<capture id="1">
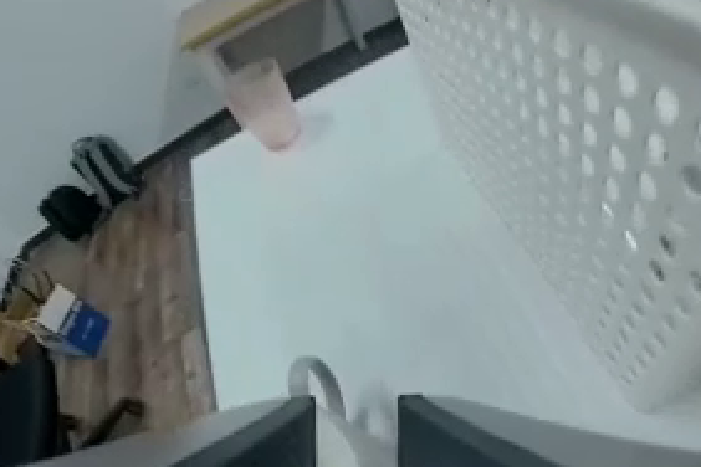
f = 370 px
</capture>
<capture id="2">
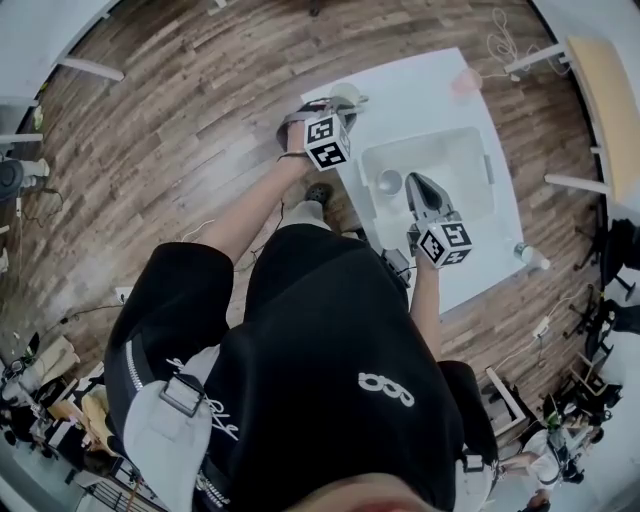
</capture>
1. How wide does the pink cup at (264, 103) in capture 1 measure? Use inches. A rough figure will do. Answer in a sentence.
The pink cup at (264, 103) in capture 1 measures 3 inches across.
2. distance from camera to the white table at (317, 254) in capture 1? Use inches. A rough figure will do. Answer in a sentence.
Looking through the camera, the white table at (317, 254) in capture 1 is about 14 inches away.
